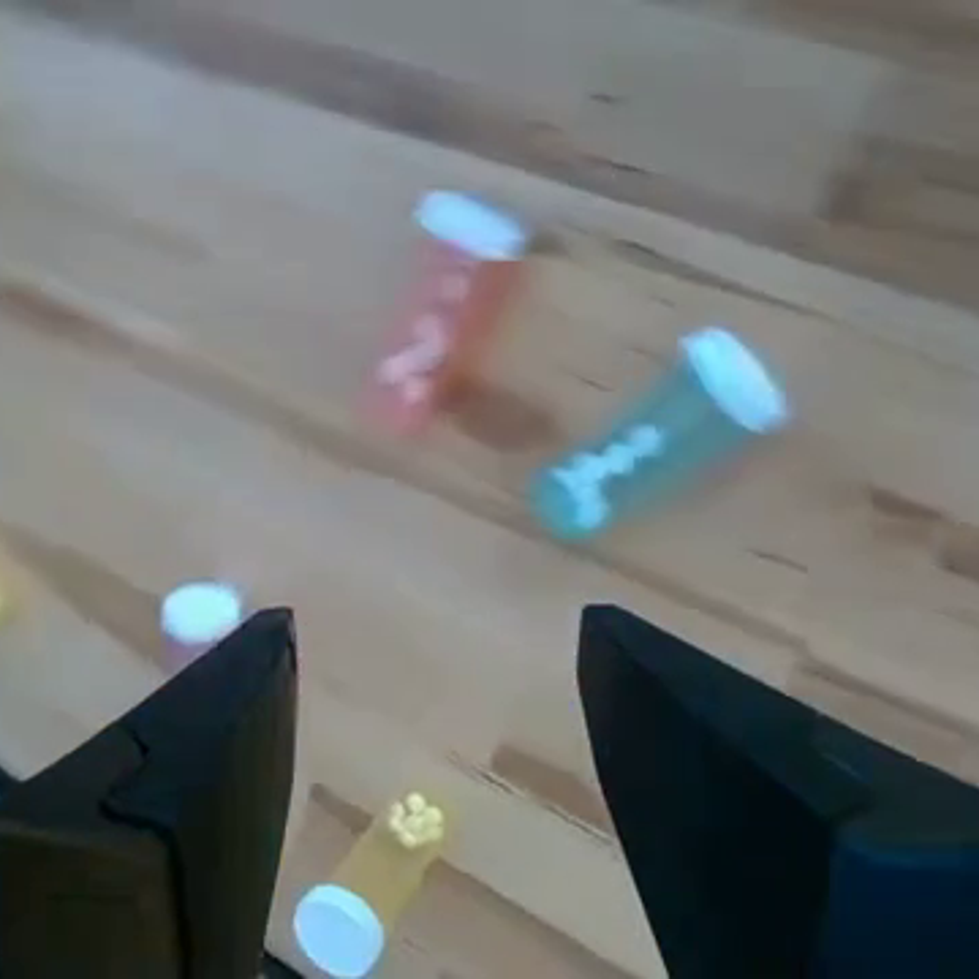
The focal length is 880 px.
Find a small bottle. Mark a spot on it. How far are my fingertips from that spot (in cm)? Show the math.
Where the fingertips would meet: at (455, 640), depth ≈ 10.9 cm
Small bottle: at (354, 906), depth ≈ 25.0 cm
Forward = object depth - fingertip depth = 25.0 - 10.9 = 14.1 cm
Right of the fingertips ≈ -1.5 cm
Down from the fingertips ≈ 10.0 cm
Straight-line distance = √(forward² + right² + down²) = √(14.1² + (-1.5)² + 10.0²) = 17.4 cm
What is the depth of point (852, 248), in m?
0.199
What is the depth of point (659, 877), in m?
0.085
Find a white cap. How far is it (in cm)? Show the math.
Position in the image: (727, 365)
Edge pixels: (699, 332), (775, 428)
Span in the image = √((775 - 699)² + (428 - 332)²) = 122 px
True span ≈ 3.0 cm
Depth = focal length × true span / span in the image = 880 × 3.0 / 122 = 21.6 cm
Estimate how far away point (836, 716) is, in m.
0.229
